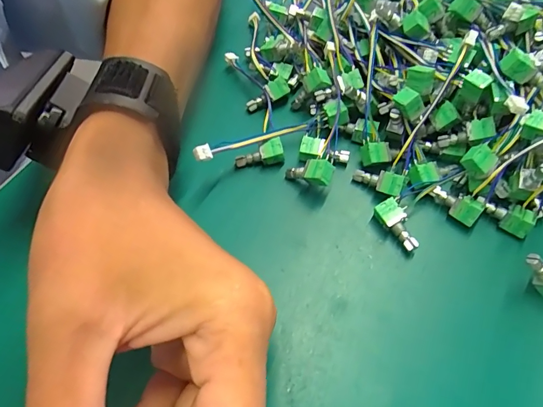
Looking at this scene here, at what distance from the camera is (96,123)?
0.564 ft

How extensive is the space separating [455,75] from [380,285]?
0.383ft

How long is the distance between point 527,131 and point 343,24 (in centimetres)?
12.3

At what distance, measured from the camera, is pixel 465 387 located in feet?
0.585

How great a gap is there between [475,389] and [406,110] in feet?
0.443

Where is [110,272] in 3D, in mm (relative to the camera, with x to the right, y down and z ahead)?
(-51, 22, 131)

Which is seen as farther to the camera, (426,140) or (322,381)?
(426,140)

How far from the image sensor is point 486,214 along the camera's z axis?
0.709 feet

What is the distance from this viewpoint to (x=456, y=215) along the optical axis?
0.698ft

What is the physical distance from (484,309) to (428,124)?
0.335ft

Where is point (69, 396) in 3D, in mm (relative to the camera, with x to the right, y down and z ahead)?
(-56, 54, 115)

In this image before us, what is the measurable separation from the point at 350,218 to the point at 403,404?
0.094 meters

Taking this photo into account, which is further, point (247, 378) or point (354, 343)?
point (354, 343)

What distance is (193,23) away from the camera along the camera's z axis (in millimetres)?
239

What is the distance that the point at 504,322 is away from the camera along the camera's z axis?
193 mm

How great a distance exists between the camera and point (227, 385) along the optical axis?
12.0cm

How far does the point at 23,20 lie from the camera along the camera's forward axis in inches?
9.54

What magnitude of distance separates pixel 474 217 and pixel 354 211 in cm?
6.0

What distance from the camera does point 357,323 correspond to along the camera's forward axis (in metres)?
0.194

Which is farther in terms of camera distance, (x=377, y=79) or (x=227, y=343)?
(x=377, y=79)

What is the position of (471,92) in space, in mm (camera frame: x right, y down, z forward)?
(102, -57, 211)

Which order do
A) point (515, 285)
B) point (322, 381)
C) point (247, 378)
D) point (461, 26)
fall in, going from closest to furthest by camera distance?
point (247, 378), point (322, 381), point (515, 285), point (461, 26)

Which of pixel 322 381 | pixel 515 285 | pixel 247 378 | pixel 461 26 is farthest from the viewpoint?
pixel 461 26
